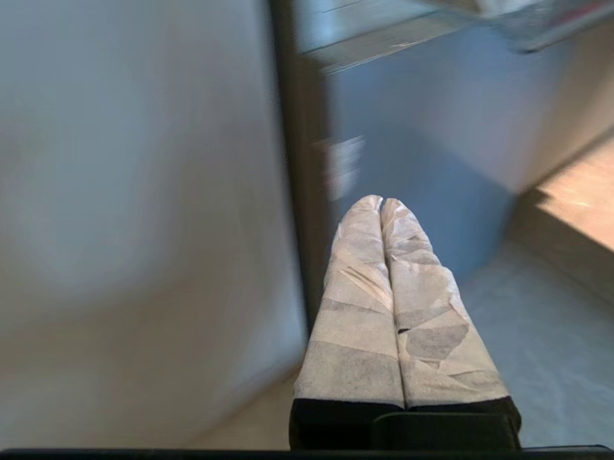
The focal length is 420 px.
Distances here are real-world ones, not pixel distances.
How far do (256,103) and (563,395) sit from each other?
0.992 m

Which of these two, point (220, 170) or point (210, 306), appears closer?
point (220, 170)

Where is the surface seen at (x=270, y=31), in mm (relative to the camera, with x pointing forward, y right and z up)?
(505, -43, 236)

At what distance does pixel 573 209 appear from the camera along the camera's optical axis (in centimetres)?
141.5

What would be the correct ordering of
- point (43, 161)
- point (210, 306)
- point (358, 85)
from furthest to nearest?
point (210, 306), point (358, 85), point (43, 161)

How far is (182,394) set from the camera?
80.0 centimetres

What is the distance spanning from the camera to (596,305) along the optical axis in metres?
1.136

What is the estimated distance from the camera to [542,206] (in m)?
1.433

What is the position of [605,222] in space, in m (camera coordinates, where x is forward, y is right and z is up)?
(1.362, 1.029, 0.026)

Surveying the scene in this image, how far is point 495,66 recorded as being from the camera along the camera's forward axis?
0.660 m

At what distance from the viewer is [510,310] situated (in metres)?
1.144

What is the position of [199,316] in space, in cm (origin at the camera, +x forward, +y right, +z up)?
(69.5, -17.4, -14.1)

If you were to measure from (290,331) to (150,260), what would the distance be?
0.429 metres

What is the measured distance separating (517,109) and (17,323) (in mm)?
867

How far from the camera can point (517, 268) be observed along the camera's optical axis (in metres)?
1.246

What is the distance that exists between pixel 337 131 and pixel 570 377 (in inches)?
36.45

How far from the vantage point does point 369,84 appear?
510mm

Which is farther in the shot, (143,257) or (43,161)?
(143,257)

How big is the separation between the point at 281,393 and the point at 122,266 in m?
0.619

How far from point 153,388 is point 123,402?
5.0 centimetres

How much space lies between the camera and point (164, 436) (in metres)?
0.854

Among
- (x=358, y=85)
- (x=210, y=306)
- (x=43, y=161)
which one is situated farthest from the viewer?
(x=210, y=306)

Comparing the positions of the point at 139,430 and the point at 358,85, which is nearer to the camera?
the point at 358,85
